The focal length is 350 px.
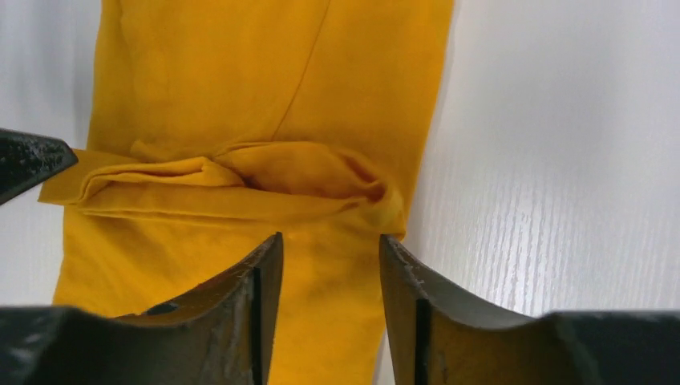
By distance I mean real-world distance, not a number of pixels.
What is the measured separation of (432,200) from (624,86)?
0.333ft

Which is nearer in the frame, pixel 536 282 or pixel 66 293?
pixel 536 282

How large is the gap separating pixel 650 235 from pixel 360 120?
0.485 feet

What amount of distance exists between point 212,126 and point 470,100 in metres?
0.142

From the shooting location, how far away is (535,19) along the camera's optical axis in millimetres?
166

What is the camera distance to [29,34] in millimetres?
248

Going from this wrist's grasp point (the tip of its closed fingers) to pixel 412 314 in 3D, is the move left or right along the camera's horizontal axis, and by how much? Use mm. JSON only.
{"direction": "right", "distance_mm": 22}

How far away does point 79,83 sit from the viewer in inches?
9.40

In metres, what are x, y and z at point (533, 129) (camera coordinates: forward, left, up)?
(0.169, -0.095, 0.032)

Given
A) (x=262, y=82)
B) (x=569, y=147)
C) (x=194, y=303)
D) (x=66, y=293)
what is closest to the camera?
(x=194, y=303)

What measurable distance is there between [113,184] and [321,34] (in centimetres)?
14.4

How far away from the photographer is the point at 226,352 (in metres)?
0.070

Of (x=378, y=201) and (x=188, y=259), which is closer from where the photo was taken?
(x=378, y=201)

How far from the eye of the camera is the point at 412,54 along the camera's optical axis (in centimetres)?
17.6

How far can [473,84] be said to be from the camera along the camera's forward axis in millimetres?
175

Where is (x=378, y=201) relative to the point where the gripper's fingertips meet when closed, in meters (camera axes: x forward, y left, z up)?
(0.029, -0.024, 0.017)

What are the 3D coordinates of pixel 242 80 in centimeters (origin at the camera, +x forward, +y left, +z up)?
(19.5, 5.5, 6.4)

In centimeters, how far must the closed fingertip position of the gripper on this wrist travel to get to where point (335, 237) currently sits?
3.4

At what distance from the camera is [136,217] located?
0.640ft

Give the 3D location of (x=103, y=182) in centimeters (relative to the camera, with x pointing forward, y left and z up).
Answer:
(19.3, 13.3, 0.7)

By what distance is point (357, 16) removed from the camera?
0.179m

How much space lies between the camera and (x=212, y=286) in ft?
0.293

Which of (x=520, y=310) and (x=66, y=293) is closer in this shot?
(x=520, y=310)

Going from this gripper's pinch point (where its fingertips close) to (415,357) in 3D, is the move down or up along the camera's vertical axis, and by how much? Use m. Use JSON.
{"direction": "down", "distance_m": 0.018}

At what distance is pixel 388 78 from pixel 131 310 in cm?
21.3

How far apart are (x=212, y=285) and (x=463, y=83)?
0.498 feet

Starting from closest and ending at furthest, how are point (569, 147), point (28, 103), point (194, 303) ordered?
point (194, 303) → point (569, 147) → point (28, 103)
